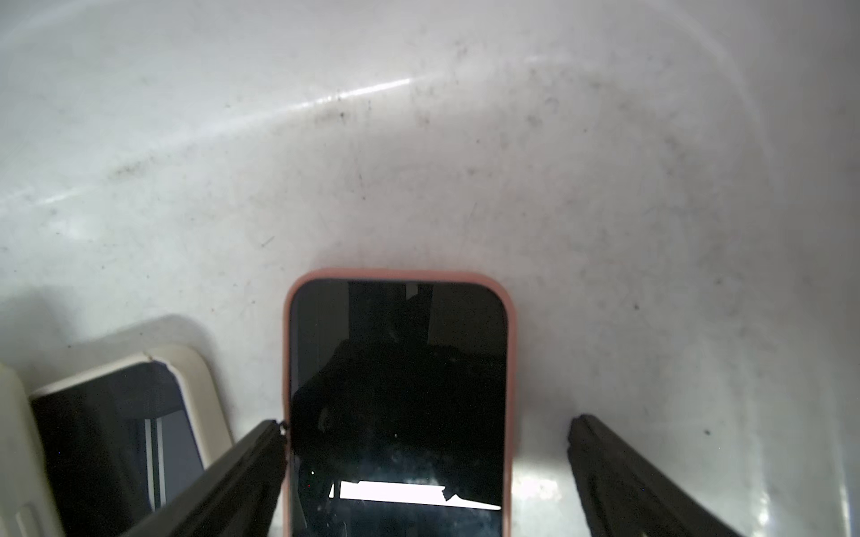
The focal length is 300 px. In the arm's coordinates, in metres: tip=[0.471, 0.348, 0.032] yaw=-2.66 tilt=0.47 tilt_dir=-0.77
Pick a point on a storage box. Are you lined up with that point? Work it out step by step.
Storage box: pixel (465, 139)
Where the gripper would land: (427, 435)
Error right in the picture ≈ 0.011 m
Error up in the picture ≈ 0.087 m
Picture right, in the arm's axes = (cos(yaw), sin(yaw)) = (cos(-2.66), sin(-2.66)) = (-0.886, -0.463)
Picture up, in the arm's axes = (-sin(yaw), cos(yaw)) = (0.463, -0.886)
Move = error right · picture right + error up · picture up = 0.011 · (-0.886, -0.463) + 0.087 · (0.463, -0.886) = (0.031, -0.082) m
Goal = tip + move = (0.471, 0.348) + (0.031, -0.082) = (0.502, 0.266) m
Distance to move = √(0.031² + (-0.082)²) = 0.088 m
Lined up (within 0.02 m)? 0.088 ≥ 0.02, so no
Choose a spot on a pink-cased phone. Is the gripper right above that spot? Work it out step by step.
Pink-cased phone: pixel (397, 371)
Where the gripper would land: (427, 435)
Error right in the picture ≈ -0.009 m
Error up in the picture ≈ 0.019 m
Picture right, in the arm's axes = (cos(yaw), sin(yaw)) = (cos(-2.66), sin(-2.66)) = (-0.886, -0.463)
Picture up, in the arm's axes = (-sin(yaw), cos(yaw)) = (0.463, -0.886)
Move = error right · picture right + error up · picture up = -0.009 · (-0.886, -0.463) + 0.019 · (0.463, -0.886) = (0.017, -0.013) m
Goal = tip + move = (0.471, 0.348) + (0.017, -0.013) = (0.488, 0.335) m
Distance to move = √(0.017² + (-0.013)²) = 0.021 m
Lined up (within 0.02 m)? 0.021 ≥ 0.02, so no
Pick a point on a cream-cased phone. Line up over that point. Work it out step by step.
Cream-cased phone: pixel (116, 418)
Where the gripper would land: (427, 435)
Error right in the picture ≈ -0.112 m
Error up in the picture ≈ -0.002 m
Picture right, in the arm's axes = (cos(yaw), sin(yaw)) = (cos(-2.66), sin(-2.66)) = (-0.886, -0.463)
Picture up, in the arm's axes = (-sin(yaw), cos(yaw)) = (0.463, -0.886)
Move = error right · picture right + error up · picture up = -0.112 · (-0.886, -0.463) + (-0.002) · (0.463, -0.886) = (0.098, 0.054) m
Goal = tip + move = (0.471, 0.348) + (0.098, 0.054) = (0.569, 0.402) m
Distance to move = √(0.098² + 0.054²) = 0.112 m
Lined up already (within 0.02 m)? 0.112 ≥ 0.02, so no
